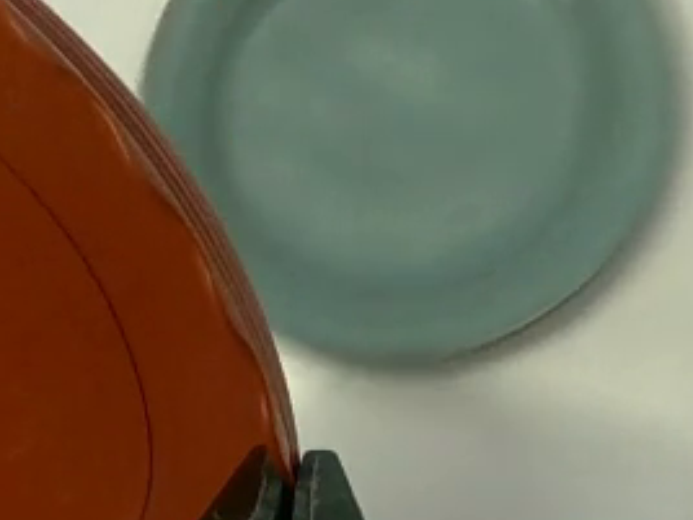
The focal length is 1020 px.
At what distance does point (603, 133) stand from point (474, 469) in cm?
14.2

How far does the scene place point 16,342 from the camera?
0.163m

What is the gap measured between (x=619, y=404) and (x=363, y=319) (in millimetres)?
105

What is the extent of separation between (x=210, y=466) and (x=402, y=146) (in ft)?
0.942

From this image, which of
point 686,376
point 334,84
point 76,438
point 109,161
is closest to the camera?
point 109,161

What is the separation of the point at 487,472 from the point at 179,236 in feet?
0.917

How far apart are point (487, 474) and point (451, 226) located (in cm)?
10.0

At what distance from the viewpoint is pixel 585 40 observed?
1.369 feet

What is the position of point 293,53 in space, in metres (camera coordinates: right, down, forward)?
(-0.023, -0.088, 0.445)

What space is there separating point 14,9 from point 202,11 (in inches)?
12.82

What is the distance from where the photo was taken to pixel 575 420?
0.393 metres

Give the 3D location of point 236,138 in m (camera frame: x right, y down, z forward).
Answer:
(-0.047, -0.051, 0.441)

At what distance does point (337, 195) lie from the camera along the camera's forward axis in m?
0.426

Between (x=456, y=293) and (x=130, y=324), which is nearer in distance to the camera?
(x=130, y=324)

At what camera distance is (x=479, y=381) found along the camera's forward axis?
0.403 m

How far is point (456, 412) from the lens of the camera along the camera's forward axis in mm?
402

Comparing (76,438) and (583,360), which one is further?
(583,360)

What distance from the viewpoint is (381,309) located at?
1.335 ft

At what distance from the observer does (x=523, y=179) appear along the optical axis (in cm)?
41.2

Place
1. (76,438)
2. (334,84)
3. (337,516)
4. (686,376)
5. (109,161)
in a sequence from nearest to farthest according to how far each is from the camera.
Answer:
(337,516) → (109,161) → (76,438) → (686,376) → (334,84)

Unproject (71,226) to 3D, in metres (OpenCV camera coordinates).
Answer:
(-0.040, -0.005, 0.150)

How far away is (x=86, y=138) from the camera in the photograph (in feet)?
0.464

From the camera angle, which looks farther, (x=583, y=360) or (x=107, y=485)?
(x=583, y=360)
